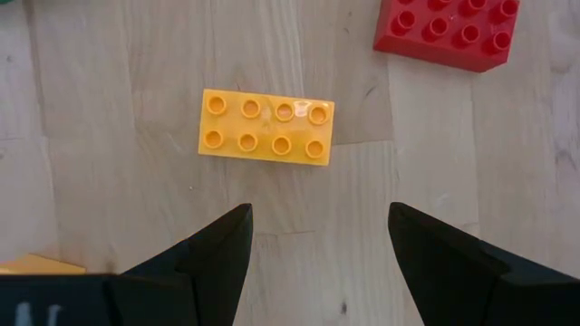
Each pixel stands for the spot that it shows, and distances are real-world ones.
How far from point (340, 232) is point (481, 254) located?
0.10m

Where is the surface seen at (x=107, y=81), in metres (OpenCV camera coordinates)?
(-0.097, -0.045, 0.154)

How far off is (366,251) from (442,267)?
92 millimetres

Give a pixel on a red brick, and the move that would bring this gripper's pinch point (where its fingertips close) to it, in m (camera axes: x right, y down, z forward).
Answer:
(449, 33), offset (0.068, -0.084, 0.034)

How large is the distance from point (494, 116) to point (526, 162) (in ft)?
0.11

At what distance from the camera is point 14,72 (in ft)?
0.50

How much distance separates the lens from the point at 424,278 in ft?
0.27

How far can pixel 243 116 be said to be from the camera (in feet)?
0.45

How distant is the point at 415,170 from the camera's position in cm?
16.3

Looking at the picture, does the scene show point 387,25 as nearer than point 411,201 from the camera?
Yes

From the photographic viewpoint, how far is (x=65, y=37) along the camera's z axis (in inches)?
6.01

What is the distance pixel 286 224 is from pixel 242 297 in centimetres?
4.7

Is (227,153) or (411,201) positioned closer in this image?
(227,153)

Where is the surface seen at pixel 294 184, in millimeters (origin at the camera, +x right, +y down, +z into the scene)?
(3, 10, 160)

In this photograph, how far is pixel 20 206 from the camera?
0.15 meters

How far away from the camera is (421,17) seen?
0.14 meters

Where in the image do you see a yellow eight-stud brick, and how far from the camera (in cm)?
(267,126), 13.8 cm

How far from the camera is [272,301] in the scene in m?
0.16
